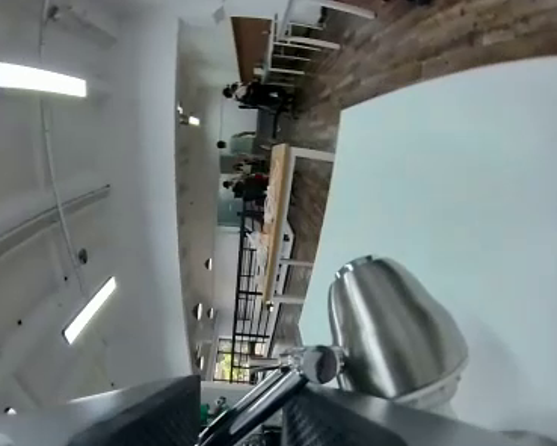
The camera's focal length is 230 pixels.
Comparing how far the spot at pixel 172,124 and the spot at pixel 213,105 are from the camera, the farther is the spot at pixel 213,105.
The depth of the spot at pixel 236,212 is 16.1 feet.
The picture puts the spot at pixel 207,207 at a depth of 15.9 feet.
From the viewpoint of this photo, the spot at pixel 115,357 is 12.1 feet away.
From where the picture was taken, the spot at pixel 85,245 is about 9.4 feet away.
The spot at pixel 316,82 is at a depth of 11.7 feet.
